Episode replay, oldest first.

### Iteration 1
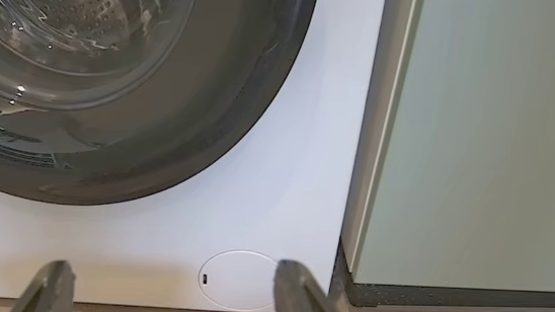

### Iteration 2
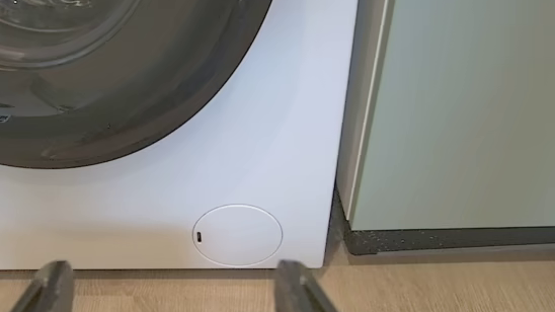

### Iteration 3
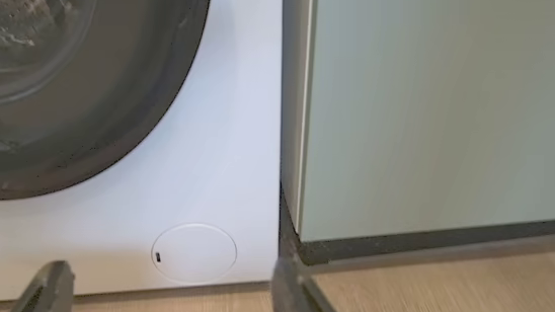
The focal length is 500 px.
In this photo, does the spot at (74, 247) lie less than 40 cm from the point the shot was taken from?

No.

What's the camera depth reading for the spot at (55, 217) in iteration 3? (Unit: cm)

58.2

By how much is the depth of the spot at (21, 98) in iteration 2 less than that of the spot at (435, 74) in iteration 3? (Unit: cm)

12.0

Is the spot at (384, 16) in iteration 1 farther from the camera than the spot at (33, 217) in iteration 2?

No.

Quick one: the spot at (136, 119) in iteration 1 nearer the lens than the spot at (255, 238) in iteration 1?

Yes.

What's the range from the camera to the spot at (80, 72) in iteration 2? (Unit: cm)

46.5

